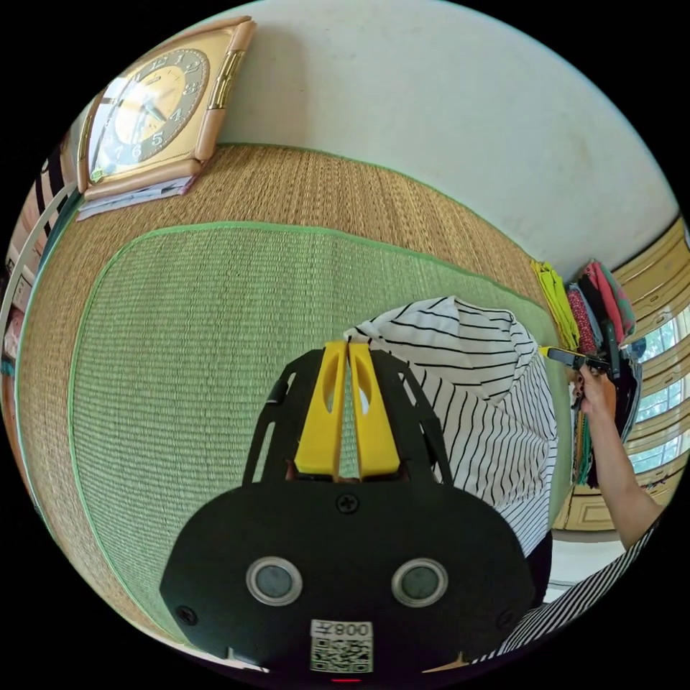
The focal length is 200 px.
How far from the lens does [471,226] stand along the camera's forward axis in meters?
0.347

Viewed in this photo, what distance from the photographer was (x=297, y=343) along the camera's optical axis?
0.549 feet

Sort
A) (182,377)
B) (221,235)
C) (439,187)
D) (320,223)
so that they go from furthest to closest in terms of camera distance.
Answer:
(439,187) → (320,223) → (221,235) → (182,377)

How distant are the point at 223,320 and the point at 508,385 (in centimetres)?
36.4

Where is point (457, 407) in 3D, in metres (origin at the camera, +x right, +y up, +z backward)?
(0.127, -0.067, -0.212)

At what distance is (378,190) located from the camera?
26.7cm

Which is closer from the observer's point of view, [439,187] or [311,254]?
[311,254]

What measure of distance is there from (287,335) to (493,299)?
0.336m

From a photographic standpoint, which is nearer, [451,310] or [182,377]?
[182,377]

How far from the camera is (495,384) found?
23.3 centimetres

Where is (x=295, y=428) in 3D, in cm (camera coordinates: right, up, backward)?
(-2.1, -3.0, -7.2)

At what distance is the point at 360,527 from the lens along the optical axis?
0.041m

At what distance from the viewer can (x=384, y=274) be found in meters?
0.218

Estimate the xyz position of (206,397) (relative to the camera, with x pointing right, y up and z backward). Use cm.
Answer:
(-11.2, -3.7, -13.2)

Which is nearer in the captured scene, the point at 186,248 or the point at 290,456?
the point at 290,456

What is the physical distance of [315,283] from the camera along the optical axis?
18.6 cm

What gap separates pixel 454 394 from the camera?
0.215m

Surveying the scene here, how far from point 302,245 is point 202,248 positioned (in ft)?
0.349

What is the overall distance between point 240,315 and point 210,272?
0.058m

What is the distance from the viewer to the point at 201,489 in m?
0.110

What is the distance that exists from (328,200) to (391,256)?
0.114 metres

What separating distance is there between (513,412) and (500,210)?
1.667 feet

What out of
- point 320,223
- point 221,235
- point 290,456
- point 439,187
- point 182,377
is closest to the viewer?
point 290,456
